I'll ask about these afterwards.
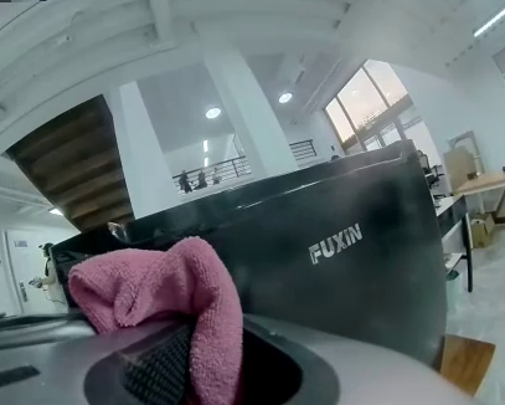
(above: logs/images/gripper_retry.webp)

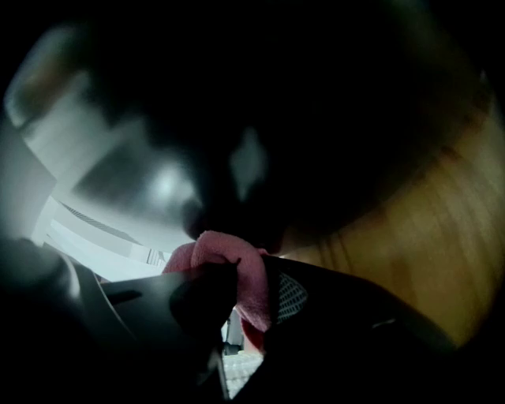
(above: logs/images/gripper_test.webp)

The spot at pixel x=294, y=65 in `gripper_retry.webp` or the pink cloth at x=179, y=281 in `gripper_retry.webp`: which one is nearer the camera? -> the pink cloth at x=179, y=281 in `gripper_retry.webp`
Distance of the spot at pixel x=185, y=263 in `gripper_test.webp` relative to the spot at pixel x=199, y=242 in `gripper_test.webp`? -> 2 centimetres
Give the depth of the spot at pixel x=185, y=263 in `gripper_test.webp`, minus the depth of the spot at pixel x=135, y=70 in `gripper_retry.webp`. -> -110 centimetres
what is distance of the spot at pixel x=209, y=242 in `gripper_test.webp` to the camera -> 9 centimetres
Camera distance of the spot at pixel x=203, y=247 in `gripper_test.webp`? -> 9 centimetres
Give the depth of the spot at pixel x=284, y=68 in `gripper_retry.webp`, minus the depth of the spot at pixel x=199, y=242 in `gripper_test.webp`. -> 512 centimetres
